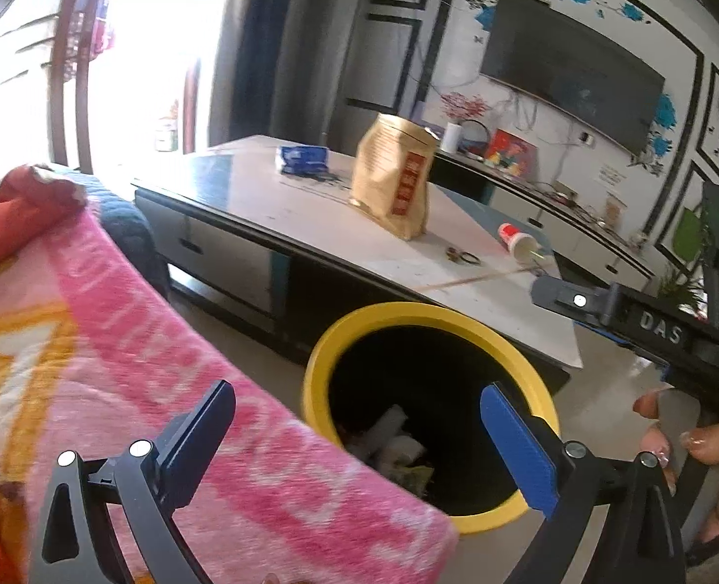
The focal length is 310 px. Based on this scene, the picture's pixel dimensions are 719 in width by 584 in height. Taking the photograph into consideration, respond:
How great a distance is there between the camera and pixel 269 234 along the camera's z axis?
59.7 centimetres

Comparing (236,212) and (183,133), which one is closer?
(236,212)

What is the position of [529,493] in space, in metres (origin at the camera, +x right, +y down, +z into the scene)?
(0.048, 0.057, 0.062)

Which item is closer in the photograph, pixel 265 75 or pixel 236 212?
pixel 236 212

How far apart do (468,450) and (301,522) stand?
0.319 meters

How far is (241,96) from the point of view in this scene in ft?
4.599

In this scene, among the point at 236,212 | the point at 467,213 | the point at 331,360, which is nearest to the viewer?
the point at 331,360

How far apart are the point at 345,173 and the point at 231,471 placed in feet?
3.103

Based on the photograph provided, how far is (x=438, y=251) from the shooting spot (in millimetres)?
664

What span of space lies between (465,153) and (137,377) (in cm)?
207.9

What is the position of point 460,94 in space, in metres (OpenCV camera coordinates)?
(0.671, -1.319, 1.644)

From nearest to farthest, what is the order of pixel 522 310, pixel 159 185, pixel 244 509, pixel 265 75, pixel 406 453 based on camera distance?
pixel 244 509, pixel 406 453, pixel 522 310, pixel 159 185, pixel 265 75

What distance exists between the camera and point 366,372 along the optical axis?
382 mm

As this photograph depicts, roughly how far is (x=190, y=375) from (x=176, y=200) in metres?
0.667

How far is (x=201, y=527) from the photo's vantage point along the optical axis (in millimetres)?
107

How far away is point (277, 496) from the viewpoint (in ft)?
0.439

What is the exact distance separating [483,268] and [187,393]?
63.6 centimetres

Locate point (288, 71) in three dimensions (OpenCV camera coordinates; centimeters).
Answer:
(-46.5, -145.9, 158.6)

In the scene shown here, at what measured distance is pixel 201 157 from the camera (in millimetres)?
906

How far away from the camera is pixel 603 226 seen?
1.542 m

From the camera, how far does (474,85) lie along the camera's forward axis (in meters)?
1.593

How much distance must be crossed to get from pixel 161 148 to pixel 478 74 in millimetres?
2710

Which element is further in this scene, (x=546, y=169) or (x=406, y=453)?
(x=546, y=169)
